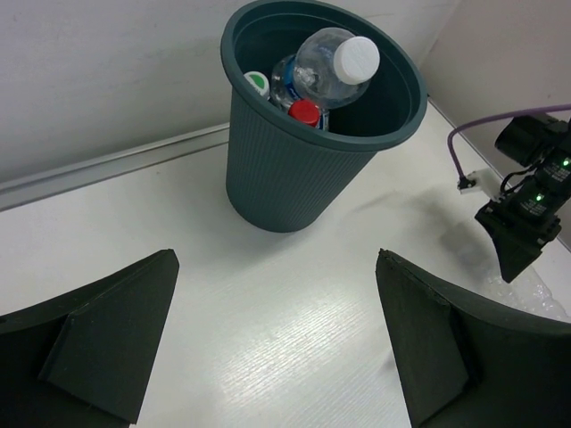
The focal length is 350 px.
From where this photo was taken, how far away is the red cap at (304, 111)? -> around 34.7 centimeters
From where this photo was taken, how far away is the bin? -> around 38.5 centimeters
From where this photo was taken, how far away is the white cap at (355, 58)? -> around 24.9 centimeters
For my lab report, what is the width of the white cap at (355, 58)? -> around 3.3 centimeters
